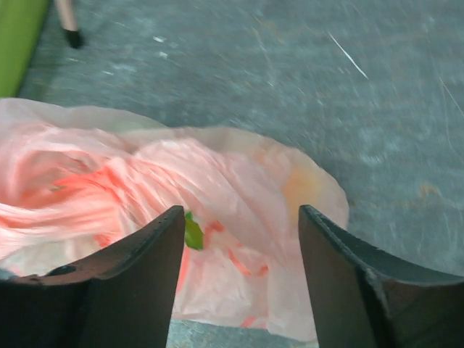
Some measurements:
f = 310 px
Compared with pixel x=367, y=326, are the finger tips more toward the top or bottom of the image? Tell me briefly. The finger tips are nearer the top of the image than pixel x=367, y=326.
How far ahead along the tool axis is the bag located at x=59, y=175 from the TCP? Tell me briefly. The bag: 34 millimetres.
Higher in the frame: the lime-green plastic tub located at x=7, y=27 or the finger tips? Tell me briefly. The lime-green plastic tub located at x=7, y=27 is higher in the frame.
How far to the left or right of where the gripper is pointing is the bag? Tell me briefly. Estimate: 107 millimetres left.
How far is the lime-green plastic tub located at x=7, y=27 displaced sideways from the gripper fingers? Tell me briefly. Roughly 279 millimetres left.
